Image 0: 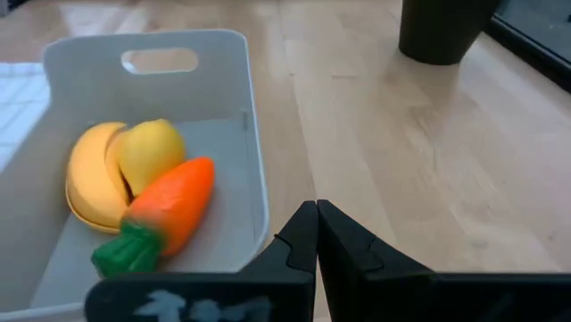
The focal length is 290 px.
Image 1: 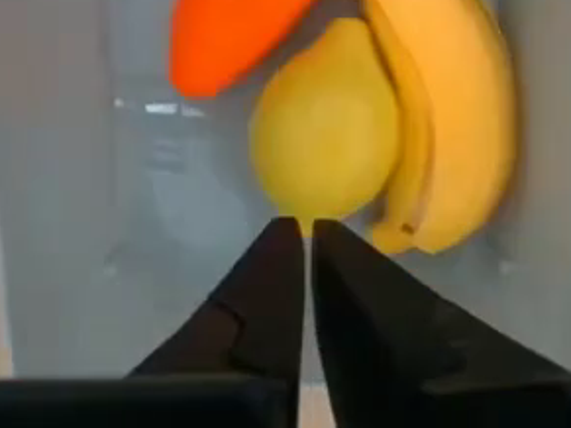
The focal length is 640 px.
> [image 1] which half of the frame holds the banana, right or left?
Right
